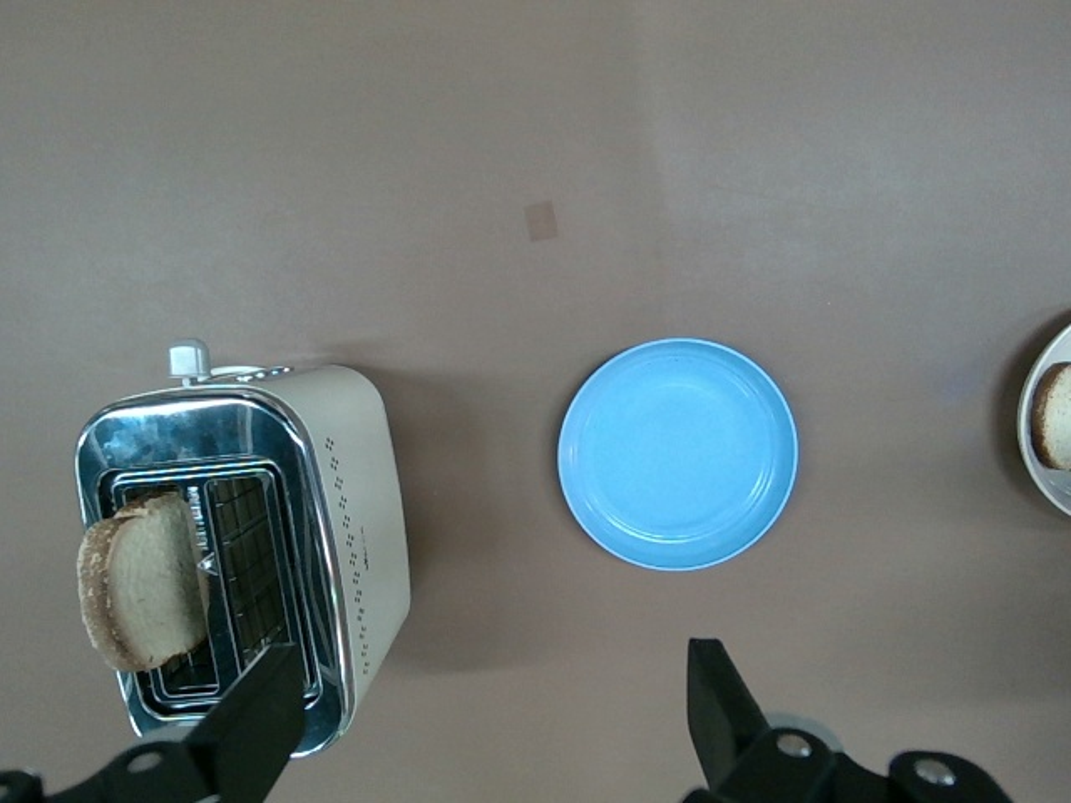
How wide is the bread slice @ column 143, row 593, so I know how far to open the claw?
about 72 mm
To pick up the blue plate @ column 678, row 447, how wide is it across?
about 198 mm
Estimate the camera's range to the blue plate @ column 678, row 447.
about 553 mm
